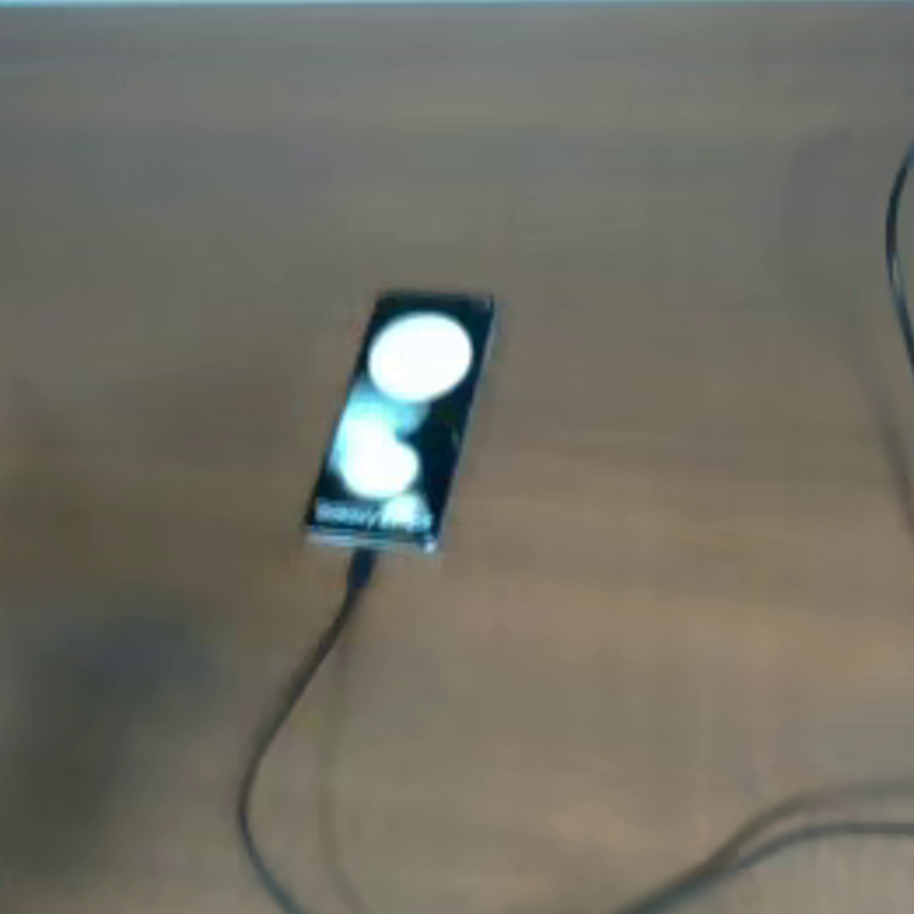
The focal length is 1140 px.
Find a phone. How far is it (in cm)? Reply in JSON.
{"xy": [418, 372], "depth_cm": 61.6}
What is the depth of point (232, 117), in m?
0.77
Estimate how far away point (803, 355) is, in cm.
59.7
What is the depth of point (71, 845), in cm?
49.6
